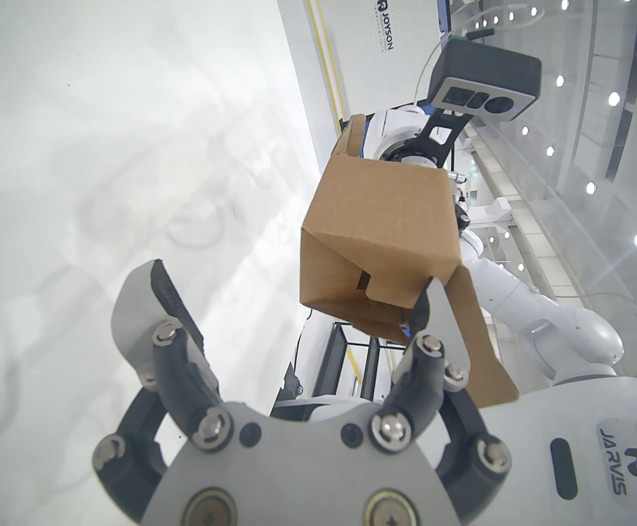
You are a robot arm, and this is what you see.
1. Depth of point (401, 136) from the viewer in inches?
About 10.2 inches
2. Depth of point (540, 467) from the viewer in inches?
About 10.3 inches
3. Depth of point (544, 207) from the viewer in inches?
About 174.8 inches
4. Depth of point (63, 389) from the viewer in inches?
About 6.0 inches
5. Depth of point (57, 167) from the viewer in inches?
About 6.0 inches
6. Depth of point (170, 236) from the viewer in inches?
About 9.2 inches
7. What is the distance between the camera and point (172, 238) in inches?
About 9.3 inches
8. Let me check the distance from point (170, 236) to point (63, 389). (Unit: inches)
About 5.8 inches
